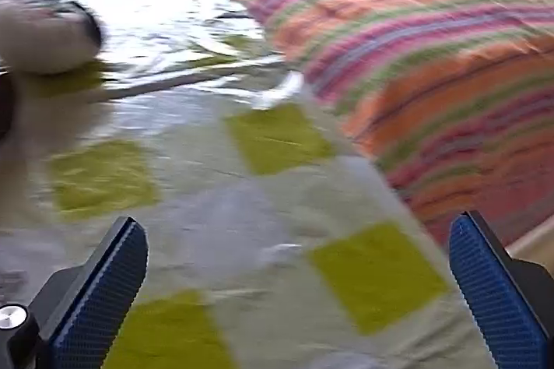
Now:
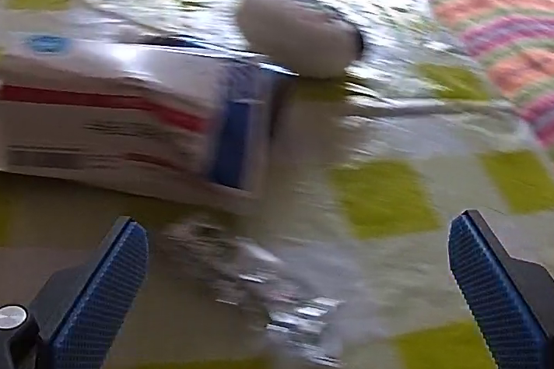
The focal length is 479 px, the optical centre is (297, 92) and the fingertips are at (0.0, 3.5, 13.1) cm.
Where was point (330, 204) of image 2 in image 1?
[44, 192]
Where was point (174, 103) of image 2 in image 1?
out of view
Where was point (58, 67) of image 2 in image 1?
out of view
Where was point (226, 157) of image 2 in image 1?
out of view
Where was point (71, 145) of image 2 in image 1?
out of view
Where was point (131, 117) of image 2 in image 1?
out of view
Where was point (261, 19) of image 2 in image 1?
out of view
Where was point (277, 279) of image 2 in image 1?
out of view
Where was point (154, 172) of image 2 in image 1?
out of view
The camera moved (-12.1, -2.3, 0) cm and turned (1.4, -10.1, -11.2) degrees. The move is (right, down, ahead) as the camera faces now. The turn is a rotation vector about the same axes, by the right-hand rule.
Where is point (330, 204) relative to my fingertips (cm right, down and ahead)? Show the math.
In image 1: (44, 192)
Lens distortion: too large to triangulate
Depth ≈ 25.2 cm
Right of the camera = (x - centre x) × depth / focal length = (330 - 297) × 25.2 / 479 = 1.7 cm
Down from the camera = (y - centre y) × depth / focal length = (204 - 92) × 25.2 / 479 = 5.9 cm
From the fingertips = (right, down, depth) - fingertips = (1.7, 5.9, 25.2) - (0.0, 3.5, 13.1) = (1.7, 2.4, 12.1) cm
Would the fingertips close on that exact spot? no
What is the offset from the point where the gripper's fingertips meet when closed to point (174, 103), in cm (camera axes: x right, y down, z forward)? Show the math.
In image 1: out of view, so can't triangulate
Depth ≈ 20.3 cm
Right of the camera = (x - centre x) × depth / focal length = (174 - 297) × 20.3 / 479 = -5.2 cm
Down from the camera = (y - centre y) × depth / focal length = (103 - 92) × 20.3 / 479 = 0.5 cm
From the fingertips = (right, down, depth) - fingertips = (-5.2, 0.5, 20.3) - (0.0, 3.5, 13.1) = (-5.2, -3.0, 7.2) cm
Would the fingertips close on that exact spot? no
